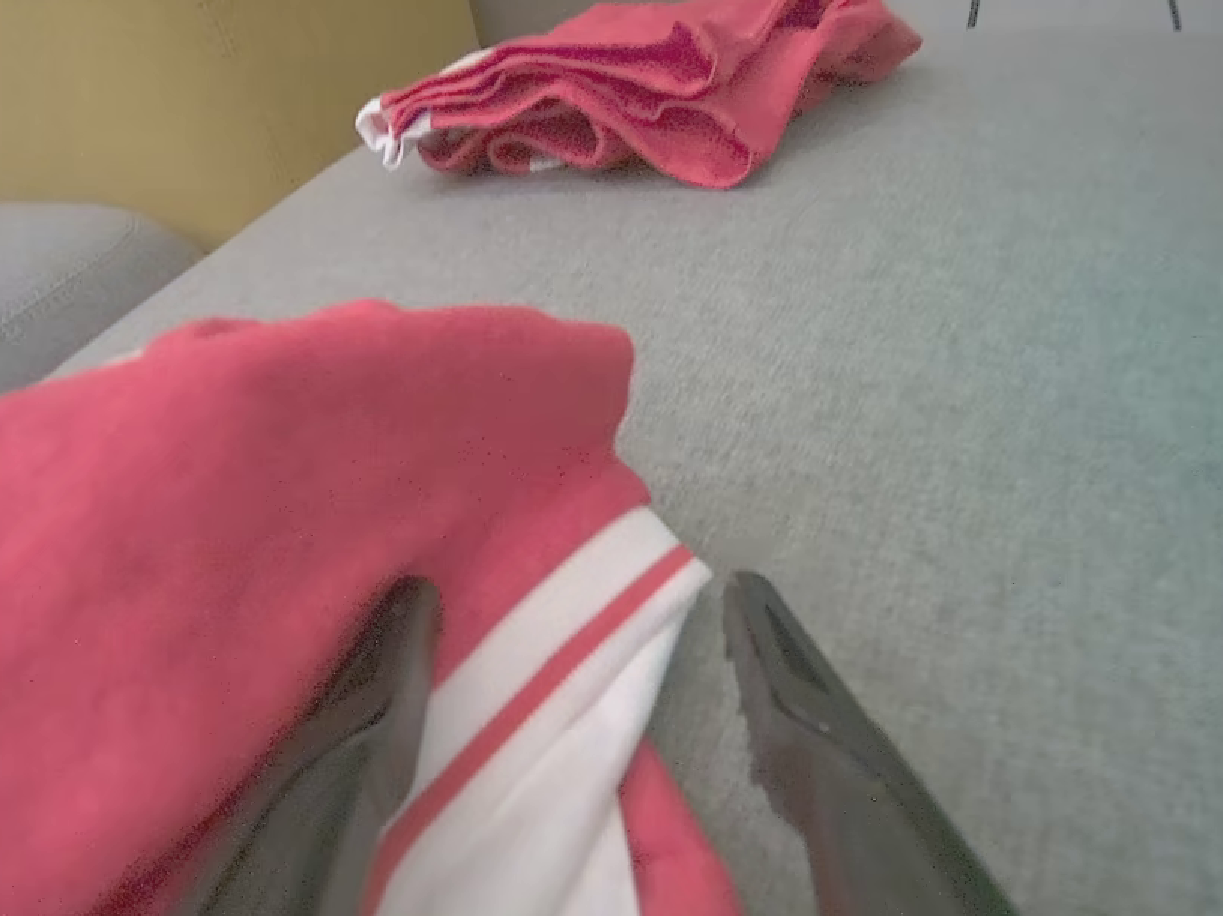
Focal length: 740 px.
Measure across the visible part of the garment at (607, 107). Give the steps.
Physical span ~ 21.0 cm
Opposite edges: (383, 155), (919, 42)
Span in pixels = sqrt((919 - 383)**2 + (155 - 42)**2) = 548 px
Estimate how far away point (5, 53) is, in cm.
50.9
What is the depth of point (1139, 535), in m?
0.134
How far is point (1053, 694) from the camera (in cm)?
11.7
